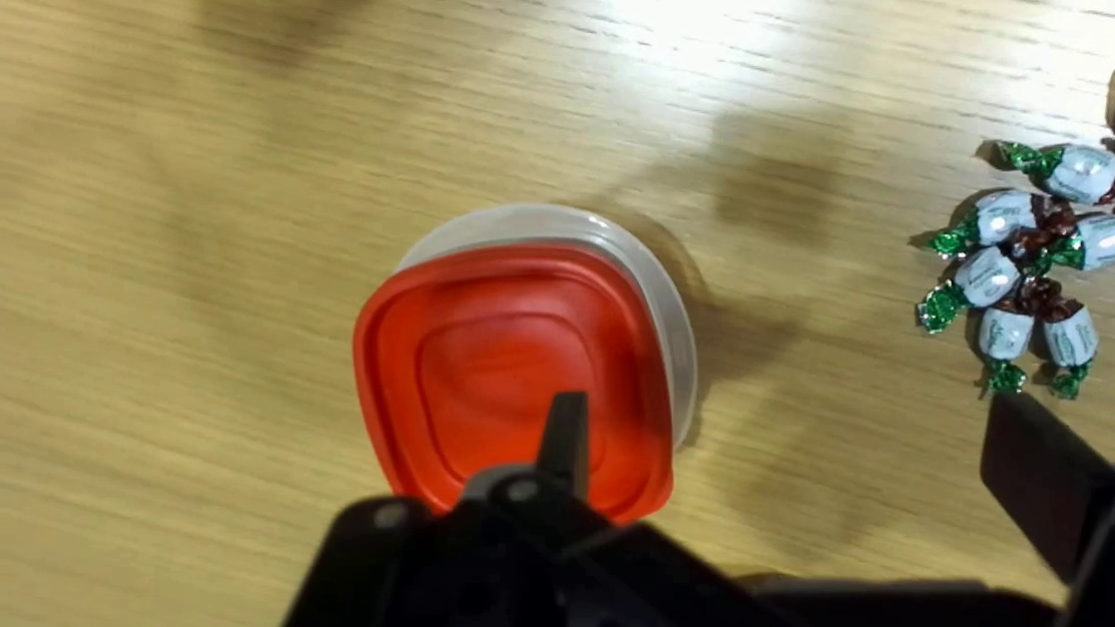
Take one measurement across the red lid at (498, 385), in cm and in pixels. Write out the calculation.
True span ≈ 11.6 cm
Opposite edges: (359, 392), (665, 378)
Apparent span = √((665 − 359)² + (392 − 378)²) = 306 px
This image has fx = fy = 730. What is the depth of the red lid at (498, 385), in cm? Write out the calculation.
Depth = focal length × true span ÷ apparent span = 730 × 11.6 ÷ 306 = 27.7 cm
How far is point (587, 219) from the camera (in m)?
0.263
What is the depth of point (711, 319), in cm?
33.8
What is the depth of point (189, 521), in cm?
41.3
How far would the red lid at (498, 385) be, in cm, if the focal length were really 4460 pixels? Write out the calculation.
Depth = focal length × true span ÷ apparent span = 4460 × 11.6 ÷ 306 = 169.1 cm
